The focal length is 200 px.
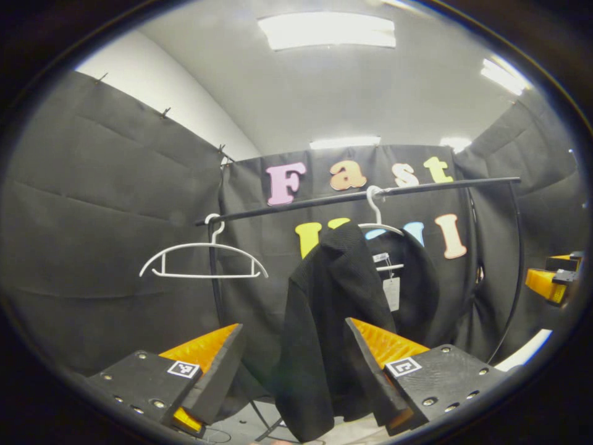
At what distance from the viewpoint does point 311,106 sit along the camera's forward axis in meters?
2.256

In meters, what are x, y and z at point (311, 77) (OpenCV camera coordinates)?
(0.187, -1.954, 1.736)

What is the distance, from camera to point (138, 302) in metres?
0.551

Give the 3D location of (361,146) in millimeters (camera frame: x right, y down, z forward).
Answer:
(500, -668, 1364)

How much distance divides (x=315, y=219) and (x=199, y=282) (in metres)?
0.808

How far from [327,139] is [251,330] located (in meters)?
3.116

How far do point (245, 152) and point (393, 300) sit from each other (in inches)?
105.63

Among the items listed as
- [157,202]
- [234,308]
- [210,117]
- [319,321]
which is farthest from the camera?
[210,117]

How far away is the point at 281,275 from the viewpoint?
3.672ft

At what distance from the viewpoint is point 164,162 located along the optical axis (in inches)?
35.13

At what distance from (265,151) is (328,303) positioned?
3448 mm

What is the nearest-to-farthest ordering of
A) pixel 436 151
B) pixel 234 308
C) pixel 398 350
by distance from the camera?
pixel 398 350 < pixel 234 308 < pixel 436 151

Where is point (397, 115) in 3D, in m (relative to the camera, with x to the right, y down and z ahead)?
(1.442, -1.721, 2.151)

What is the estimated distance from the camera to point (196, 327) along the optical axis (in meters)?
0.787

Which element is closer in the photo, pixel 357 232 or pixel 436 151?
pixel 357 232

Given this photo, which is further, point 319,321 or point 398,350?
point 319,321

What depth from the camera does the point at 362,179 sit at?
126.4 centimetres

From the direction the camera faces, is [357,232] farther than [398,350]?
Yes

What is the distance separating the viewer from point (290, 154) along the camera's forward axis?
143.4cm

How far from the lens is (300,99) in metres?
2.123

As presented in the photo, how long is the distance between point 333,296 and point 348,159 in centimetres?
127.4

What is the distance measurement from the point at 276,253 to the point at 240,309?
453mm

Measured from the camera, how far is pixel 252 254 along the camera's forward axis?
1.190 m
